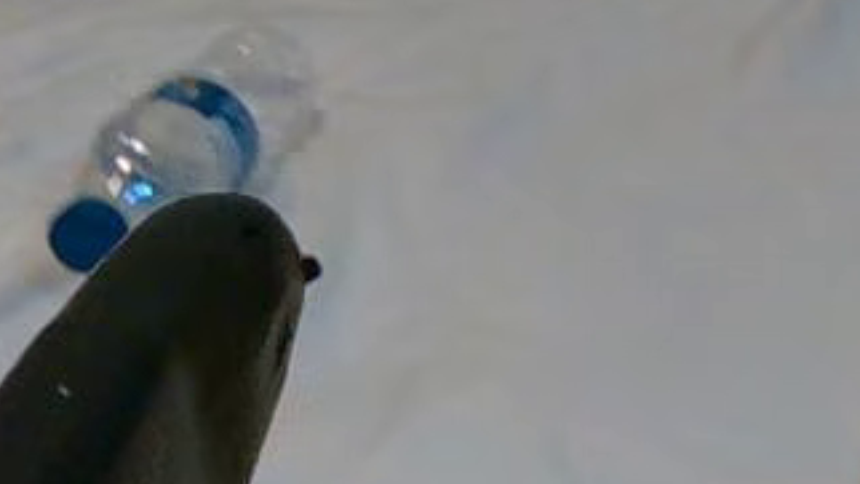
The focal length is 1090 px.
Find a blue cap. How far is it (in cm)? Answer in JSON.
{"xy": [89, 228], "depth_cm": 41.9}
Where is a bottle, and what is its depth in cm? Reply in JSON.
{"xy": [220, 127], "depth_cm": 48.1}
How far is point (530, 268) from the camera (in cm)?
47.9
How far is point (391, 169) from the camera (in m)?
0.544
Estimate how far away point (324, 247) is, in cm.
48.3
